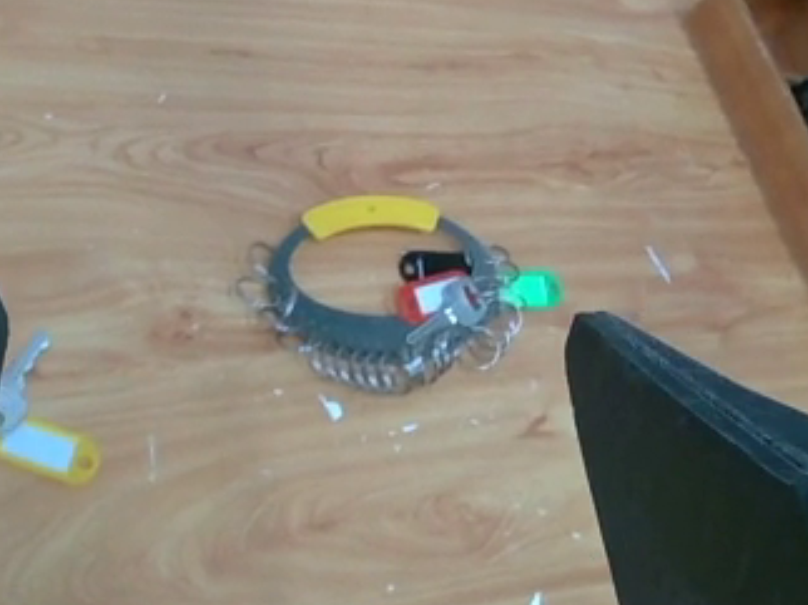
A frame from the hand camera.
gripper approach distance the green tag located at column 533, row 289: 9.6 inches.
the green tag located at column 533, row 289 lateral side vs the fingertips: Right.
